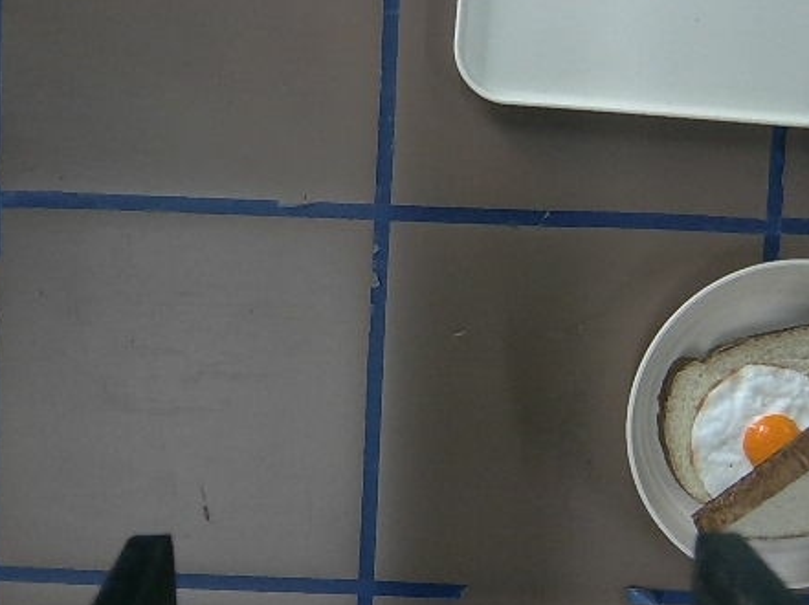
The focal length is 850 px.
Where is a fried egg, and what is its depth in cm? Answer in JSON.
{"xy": [756, 411], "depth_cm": 50.2}
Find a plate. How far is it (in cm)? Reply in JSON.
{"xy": [778, 294], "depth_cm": 51.0}
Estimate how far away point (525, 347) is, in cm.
52.8
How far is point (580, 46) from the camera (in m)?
0.514
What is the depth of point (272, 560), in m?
0.538
